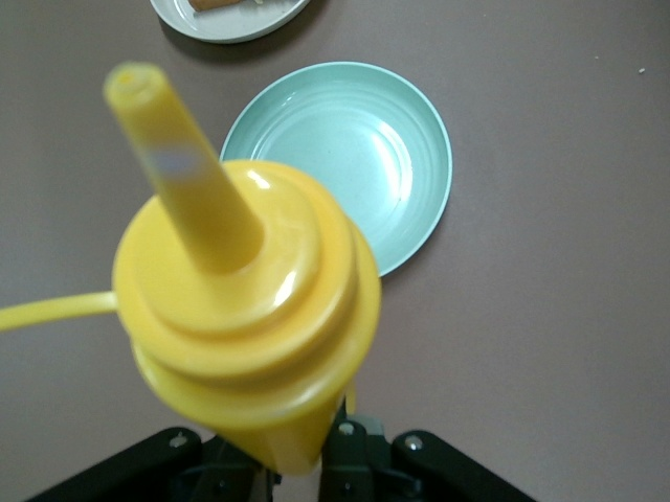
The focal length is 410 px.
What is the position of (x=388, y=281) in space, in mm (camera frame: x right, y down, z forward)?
(42, 24, 335)

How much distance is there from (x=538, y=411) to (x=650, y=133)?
23.6 centimetres

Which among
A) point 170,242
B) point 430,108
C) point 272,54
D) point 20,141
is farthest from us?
point 20,141

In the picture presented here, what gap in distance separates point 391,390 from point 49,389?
1.034ft

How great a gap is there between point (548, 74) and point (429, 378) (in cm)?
27.4

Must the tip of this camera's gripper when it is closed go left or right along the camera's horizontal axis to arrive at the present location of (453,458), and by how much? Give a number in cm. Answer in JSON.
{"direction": "right", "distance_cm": 4.1}

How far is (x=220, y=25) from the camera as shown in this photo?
0.407 metres

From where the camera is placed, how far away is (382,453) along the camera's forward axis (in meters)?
0.113

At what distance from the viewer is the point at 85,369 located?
0.370 m

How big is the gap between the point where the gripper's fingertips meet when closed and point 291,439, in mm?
70

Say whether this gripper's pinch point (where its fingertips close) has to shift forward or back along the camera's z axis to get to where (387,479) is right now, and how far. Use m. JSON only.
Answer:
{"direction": "back", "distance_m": 0.058}

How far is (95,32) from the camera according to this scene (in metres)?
0.440

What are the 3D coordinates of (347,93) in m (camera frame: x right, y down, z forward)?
(0.008, -0.142, 0.361)

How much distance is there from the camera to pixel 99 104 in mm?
422

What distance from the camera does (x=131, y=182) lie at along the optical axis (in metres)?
0.398

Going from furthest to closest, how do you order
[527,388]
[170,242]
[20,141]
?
1. [20,141]
2. [527,388]
3. [170,242]

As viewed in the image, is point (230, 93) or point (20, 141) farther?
point (20, 141)

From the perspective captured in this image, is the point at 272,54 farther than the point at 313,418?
Yes

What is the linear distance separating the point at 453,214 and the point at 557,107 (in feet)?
0.414

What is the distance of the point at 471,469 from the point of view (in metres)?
0.099

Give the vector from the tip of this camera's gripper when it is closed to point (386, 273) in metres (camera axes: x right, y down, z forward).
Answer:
(0.051, -0.043, 0.173)

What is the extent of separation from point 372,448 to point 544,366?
241mm

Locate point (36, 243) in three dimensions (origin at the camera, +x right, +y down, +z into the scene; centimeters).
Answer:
(-30.5, -1.0, 40.5)

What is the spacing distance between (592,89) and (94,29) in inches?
19.79

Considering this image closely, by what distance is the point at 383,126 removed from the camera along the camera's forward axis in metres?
0.354

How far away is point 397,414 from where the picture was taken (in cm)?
31.4

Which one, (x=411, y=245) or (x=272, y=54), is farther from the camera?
(x=272, y=54)
